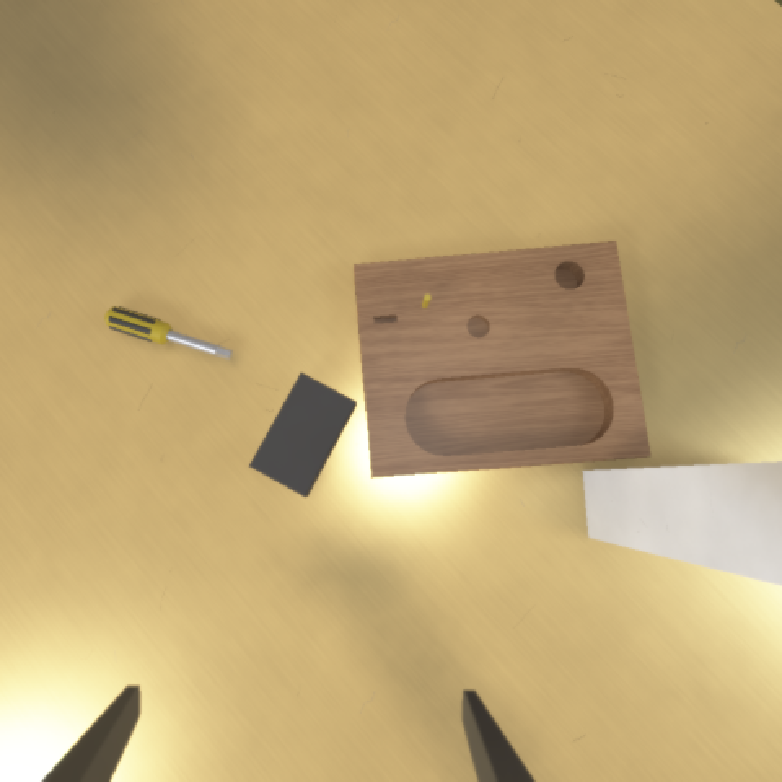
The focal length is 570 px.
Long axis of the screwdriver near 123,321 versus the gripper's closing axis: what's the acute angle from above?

18°

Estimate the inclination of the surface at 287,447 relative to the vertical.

90°

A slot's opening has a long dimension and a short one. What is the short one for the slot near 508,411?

5 cm

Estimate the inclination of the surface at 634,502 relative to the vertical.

0°

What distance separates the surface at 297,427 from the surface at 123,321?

14 cm

